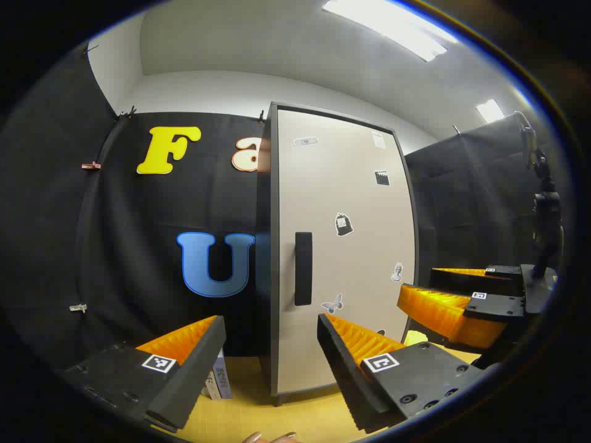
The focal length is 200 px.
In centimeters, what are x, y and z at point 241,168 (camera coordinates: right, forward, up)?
(-25.1, 88.1, 29.0)

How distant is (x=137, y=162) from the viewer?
26.08 inches

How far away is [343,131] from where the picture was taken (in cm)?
49.0

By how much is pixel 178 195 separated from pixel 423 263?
5.048 feet

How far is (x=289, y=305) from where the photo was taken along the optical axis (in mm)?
365

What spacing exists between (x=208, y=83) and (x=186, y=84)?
0.161 metres

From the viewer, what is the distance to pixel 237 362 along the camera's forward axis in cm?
60.3

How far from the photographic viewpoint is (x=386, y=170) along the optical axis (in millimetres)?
504

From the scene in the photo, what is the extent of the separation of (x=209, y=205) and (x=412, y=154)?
1505 mm

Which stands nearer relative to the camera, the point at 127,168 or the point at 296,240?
the point at 296,240

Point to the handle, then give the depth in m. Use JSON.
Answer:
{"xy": [303, 268], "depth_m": 0.377}

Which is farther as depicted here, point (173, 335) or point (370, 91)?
point (370, 91)

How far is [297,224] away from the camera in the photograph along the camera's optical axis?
0.398 metres

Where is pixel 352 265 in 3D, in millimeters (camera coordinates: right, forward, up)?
(130, 420, -110)

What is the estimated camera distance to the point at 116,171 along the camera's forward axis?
1.968 feet

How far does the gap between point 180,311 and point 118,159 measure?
0.860 m

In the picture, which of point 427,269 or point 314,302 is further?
point 427,269

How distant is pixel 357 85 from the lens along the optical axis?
4.935 ft
